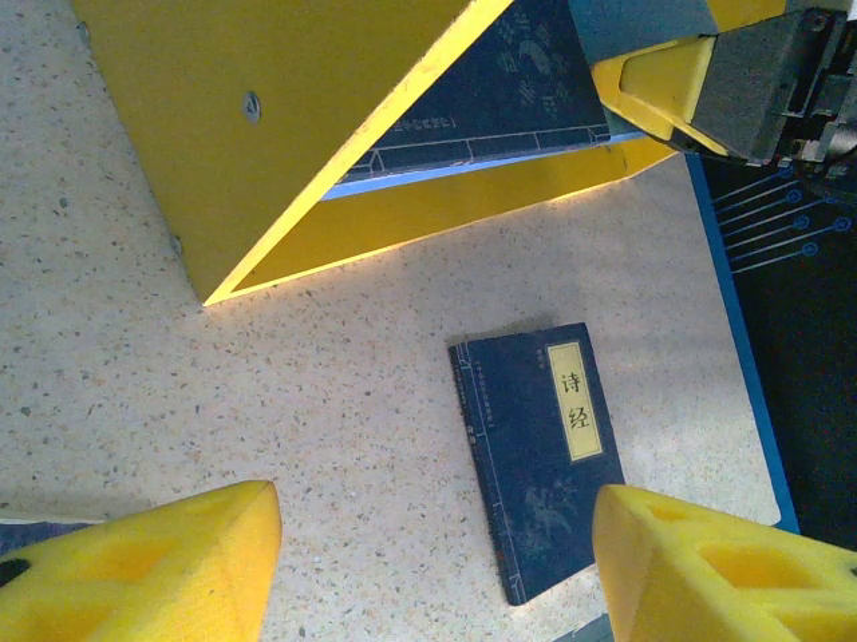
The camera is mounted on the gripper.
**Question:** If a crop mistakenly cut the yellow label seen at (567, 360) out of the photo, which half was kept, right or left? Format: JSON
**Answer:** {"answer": "left"}

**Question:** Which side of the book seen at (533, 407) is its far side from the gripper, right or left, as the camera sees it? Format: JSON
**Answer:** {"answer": "right"}

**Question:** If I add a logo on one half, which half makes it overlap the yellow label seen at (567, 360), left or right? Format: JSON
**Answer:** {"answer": "right"}

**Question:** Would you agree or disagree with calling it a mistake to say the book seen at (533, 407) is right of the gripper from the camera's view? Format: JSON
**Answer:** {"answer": "disagree"}

